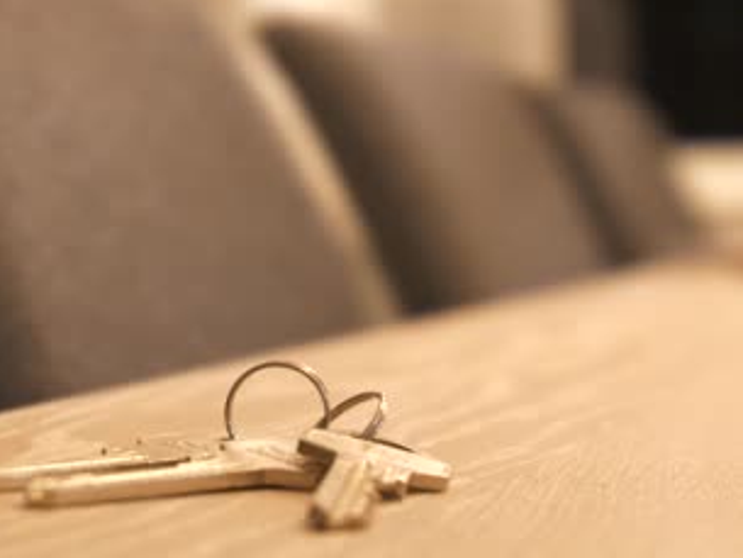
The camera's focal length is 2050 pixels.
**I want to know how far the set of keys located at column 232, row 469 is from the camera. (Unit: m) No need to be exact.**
Approx. 0.38 meters

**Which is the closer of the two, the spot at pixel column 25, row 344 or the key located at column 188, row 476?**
The key located at column 188, row 476

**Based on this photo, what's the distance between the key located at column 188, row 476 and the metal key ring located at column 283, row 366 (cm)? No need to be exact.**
Approx. 5 centimeters

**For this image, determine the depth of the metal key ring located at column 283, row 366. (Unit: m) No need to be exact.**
Approx. 0.42 meters

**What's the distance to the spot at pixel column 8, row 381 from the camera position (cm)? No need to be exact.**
Approx. 58 centimeters

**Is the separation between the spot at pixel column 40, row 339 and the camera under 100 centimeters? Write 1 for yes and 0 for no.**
1

